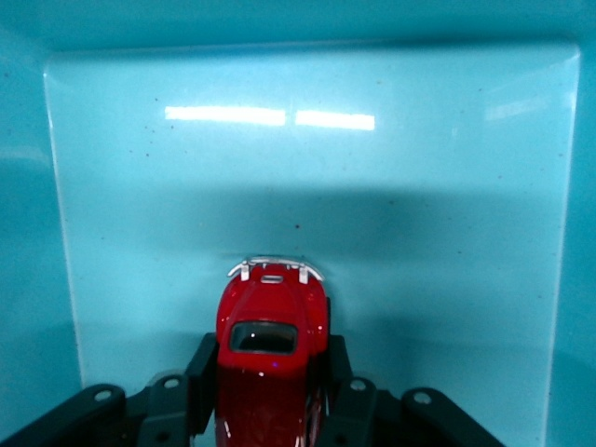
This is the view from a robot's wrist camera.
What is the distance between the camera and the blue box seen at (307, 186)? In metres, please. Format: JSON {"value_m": 0.152}
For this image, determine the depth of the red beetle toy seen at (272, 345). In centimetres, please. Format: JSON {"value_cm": 12.7}
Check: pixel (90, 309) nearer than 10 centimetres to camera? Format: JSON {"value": false}
